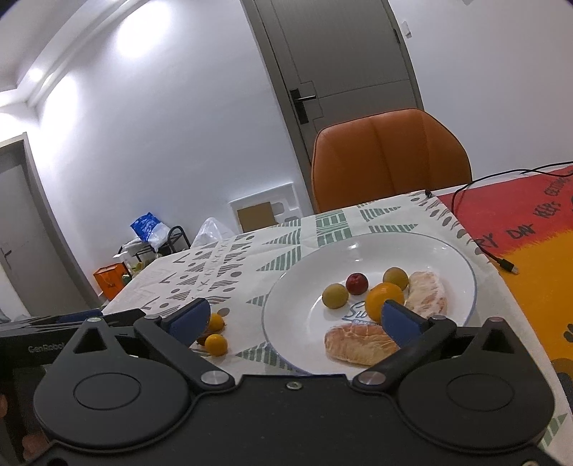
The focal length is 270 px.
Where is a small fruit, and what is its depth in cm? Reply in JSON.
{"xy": [357, 284], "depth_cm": 27.9}
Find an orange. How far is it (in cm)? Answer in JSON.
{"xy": [383, 291], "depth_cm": 22.7}
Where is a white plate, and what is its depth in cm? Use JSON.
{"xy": [297, 321], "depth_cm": 26.5}
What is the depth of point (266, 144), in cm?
165.8
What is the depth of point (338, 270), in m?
0.317
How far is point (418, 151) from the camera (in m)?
0.703
